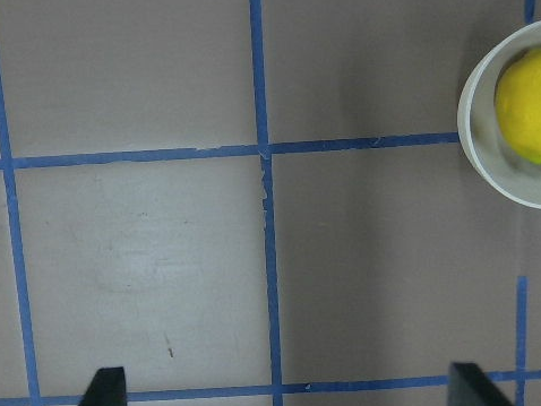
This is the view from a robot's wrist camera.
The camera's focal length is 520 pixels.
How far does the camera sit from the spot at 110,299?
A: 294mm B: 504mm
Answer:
B: 504mm
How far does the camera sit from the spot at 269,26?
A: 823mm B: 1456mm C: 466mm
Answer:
C: 466mm
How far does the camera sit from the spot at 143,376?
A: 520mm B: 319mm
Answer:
A: 520mm
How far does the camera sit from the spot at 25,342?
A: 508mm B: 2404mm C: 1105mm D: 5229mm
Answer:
A: 508mm
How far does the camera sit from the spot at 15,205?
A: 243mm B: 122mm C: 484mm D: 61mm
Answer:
C: 484mm
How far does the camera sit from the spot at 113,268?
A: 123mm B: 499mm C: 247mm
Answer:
B: 499mm
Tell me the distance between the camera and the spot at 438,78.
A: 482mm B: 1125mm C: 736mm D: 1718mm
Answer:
A: 482mm
